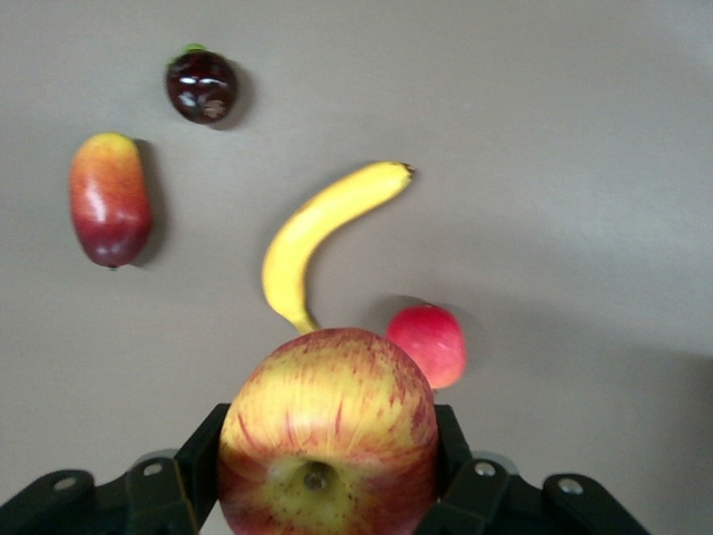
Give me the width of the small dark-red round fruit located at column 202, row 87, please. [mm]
58 millimeters
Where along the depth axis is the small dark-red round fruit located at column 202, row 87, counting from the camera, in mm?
358 millimeters
